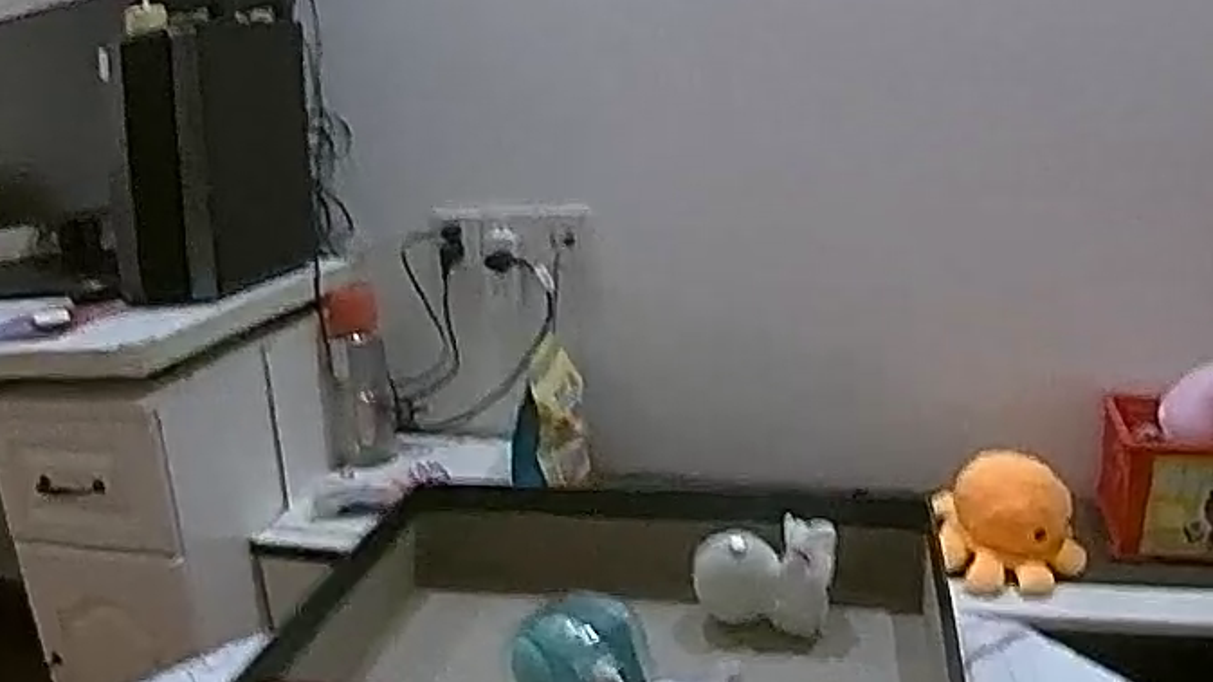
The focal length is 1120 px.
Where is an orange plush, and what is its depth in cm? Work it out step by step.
Position in the image: (1008, 520)
Edges: (988, 449), (1022, 597)
Size in the image = √((1022 - 988)² + (597 - 449)²) = 152 px
Physical size ≈ 17.7 cm
Distance = focal length × physical size / size in the image = 1120 × 17.7 / 152 = 130.4 cm
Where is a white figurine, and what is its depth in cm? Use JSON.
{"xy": [770, 580], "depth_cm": 52.5}
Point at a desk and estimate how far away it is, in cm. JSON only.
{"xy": [22, 349], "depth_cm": 115.5}
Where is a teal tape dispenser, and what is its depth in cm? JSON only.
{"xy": [584, 664], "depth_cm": 44.0}
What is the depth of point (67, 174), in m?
1.459
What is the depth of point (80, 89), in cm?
141.2
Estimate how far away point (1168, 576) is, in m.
1.281
